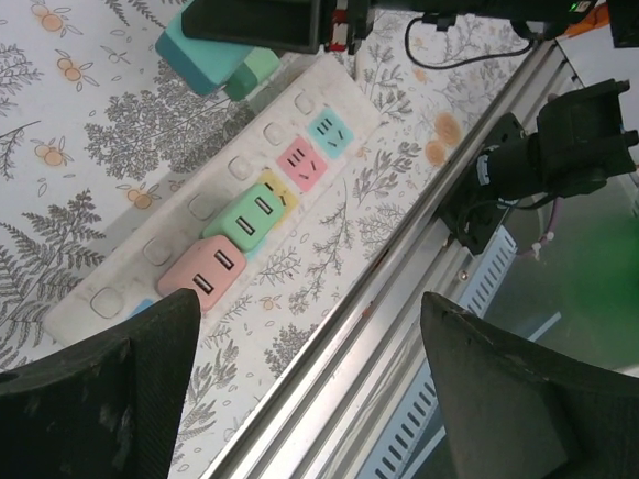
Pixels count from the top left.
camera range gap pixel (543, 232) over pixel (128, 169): 9.8 inches.
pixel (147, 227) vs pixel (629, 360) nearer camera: Pixel (147, 227).
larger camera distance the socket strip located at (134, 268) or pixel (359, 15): The socket strip located at (134, 268).
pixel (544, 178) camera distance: 16.3 inches.
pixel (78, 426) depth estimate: 2.8 inches.
